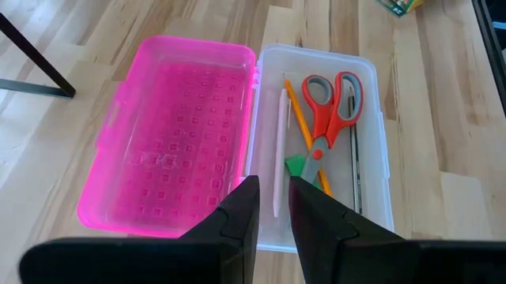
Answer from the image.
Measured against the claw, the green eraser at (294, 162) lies right.
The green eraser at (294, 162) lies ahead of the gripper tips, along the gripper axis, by 15.0 cm.
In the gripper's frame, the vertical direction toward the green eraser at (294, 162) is down.
